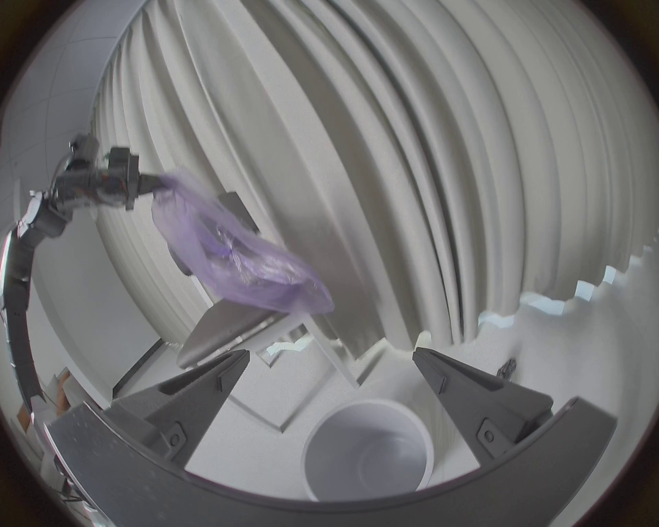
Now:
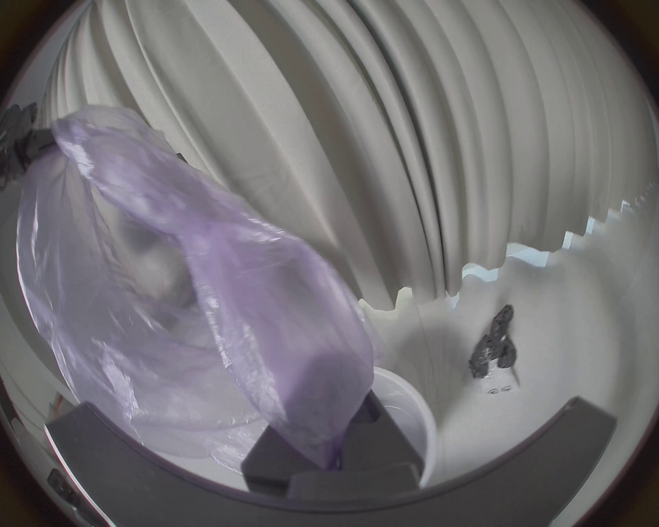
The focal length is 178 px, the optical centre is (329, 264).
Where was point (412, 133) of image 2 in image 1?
[437, 203]
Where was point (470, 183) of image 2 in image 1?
[488, 238]
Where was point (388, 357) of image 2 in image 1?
[403, 395]
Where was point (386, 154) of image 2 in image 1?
[414, 220]
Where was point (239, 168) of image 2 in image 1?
[289, 217]
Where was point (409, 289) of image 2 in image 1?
[428, 333]
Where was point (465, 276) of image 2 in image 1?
[481, 323]
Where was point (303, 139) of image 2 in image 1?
[346, 201]
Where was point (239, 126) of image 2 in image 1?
[291, 180]
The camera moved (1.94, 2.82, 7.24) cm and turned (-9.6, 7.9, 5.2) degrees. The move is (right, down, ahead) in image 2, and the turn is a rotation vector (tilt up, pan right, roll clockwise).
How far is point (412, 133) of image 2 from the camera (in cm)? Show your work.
Same point in image 1: (437, 203)
Lens distortion: too large to triangulate
Estimated depth ≈ 24.5 cm
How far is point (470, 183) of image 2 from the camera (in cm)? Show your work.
Same point in image 1: (488, 238)
Lens distortion: too large to triangulate
Estimated depth ≈ 35.5 cm
